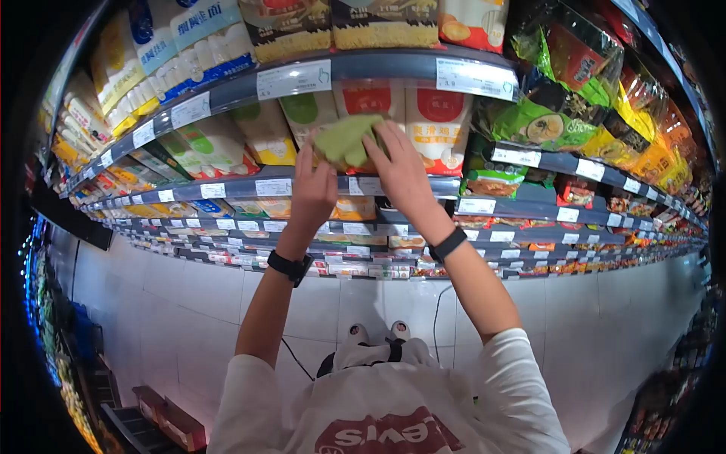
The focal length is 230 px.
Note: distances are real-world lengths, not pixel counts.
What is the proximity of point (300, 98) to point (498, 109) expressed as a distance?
0.289 m

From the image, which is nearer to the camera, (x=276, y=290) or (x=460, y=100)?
(x=460, y=100)

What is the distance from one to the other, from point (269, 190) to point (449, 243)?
1.310ft

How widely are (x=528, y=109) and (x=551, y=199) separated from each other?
1.489 ft

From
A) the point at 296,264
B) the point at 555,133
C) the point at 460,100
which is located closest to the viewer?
the point at 555,133

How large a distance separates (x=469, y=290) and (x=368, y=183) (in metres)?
0.284

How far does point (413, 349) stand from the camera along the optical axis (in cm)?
54.1

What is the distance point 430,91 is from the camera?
0.285m

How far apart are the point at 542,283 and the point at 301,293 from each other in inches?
72.21

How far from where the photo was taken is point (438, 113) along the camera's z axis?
1.043 ft

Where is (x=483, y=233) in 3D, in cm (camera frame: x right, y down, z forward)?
(37.1, 0.9, 72.9)

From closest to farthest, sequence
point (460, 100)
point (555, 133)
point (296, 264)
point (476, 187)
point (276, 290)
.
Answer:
point (555, 133) → point (460, 100) → point (276, 290) → point (296, 264) → point (476, 187)

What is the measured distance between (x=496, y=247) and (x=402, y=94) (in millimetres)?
876

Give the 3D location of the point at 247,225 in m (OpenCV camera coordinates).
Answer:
(-0.461, -0.019, 0.757)

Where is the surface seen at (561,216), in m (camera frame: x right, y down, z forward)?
(0.545, -0.041, 0.514)

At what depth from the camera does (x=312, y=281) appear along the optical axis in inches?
59.63

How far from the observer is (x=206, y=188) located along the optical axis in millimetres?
502

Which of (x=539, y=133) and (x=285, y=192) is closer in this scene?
(x=539, y=133)

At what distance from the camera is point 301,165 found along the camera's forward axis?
1.214 ft

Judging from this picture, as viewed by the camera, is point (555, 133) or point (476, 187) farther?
point (476, 187)

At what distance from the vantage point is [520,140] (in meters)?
0.260

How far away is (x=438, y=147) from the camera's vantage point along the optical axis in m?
0.381

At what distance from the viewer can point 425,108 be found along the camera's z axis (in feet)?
1.031
